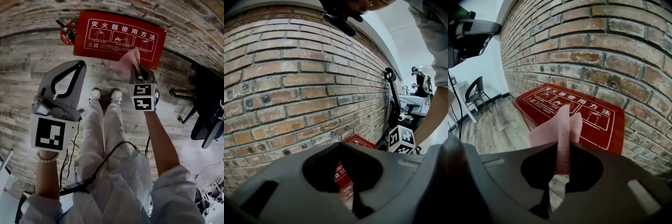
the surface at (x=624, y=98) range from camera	0.154m
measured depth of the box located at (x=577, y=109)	0.165m
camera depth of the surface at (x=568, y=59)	0.214m
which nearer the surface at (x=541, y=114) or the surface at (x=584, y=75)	the surface at (x=541, y=114)
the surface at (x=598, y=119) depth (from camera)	0.138m
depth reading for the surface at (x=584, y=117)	0.147m
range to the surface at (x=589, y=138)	0.110m
